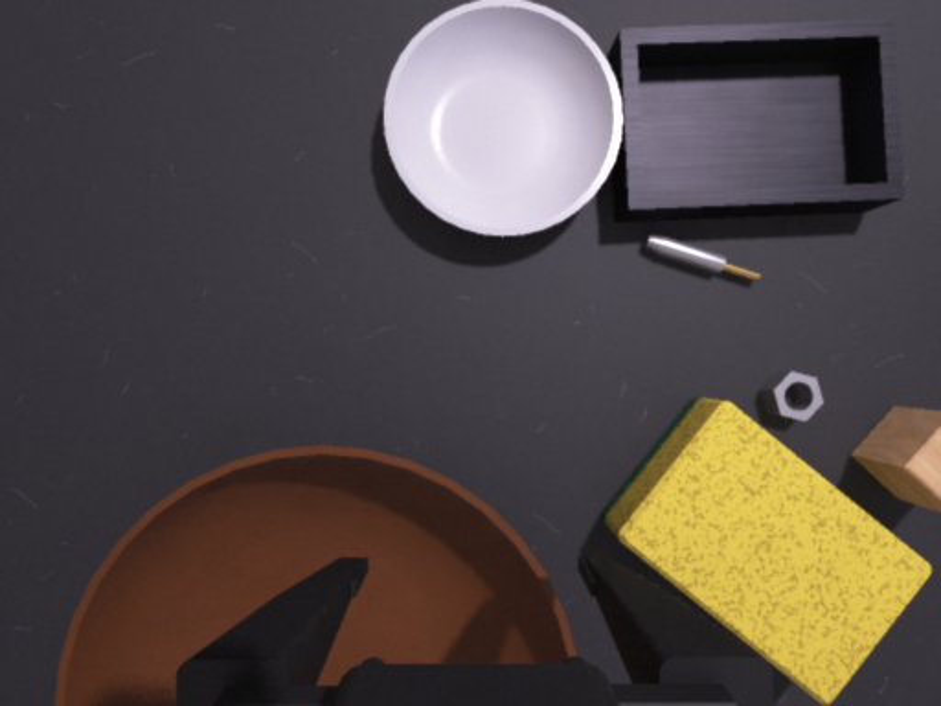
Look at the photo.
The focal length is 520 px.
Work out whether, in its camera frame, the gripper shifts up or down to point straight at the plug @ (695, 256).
Looks like up.

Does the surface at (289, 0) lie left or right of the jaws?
left

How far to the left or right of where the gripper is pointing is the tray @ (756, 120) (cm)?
12.6 cm right to line up with the tray @ (756, 120).

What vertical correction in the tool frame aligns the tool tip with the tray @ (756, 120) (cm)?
Go 16.7 cm up.

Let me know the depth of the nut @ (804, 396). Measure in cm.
I'd estimate 22.7 cm.

